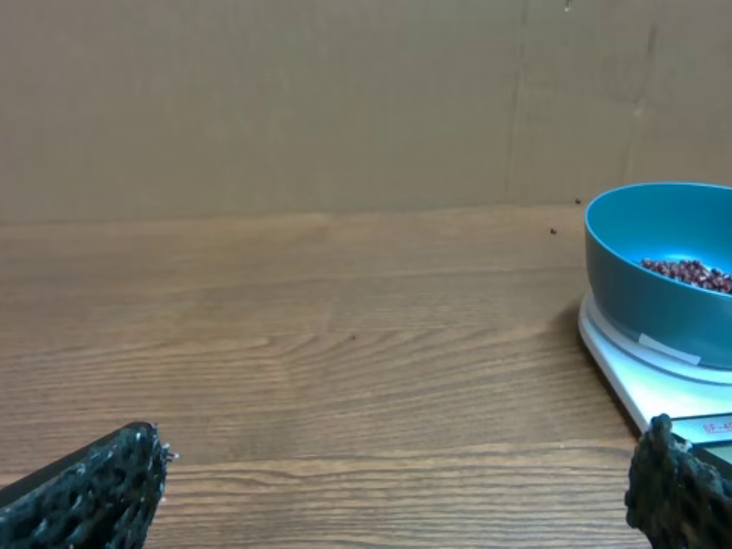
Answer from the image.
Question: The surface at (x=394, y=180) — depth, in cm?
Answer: I'd estimate 59.9 centimetres.

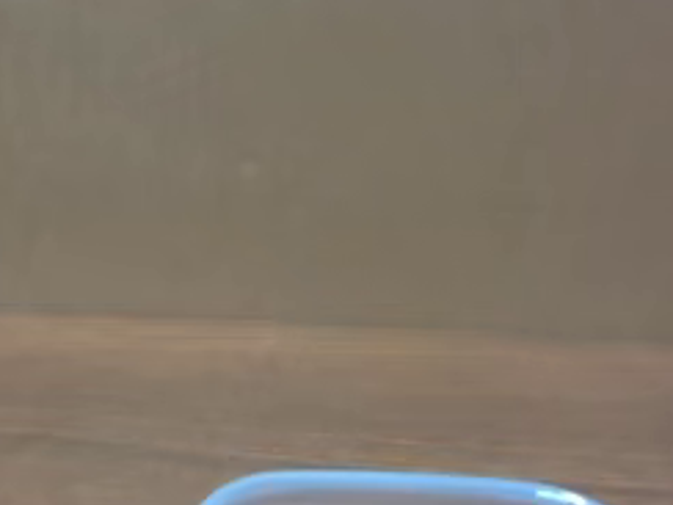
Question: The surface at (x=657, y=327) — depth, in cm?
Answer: I'd estimate 64.8 centimetres.

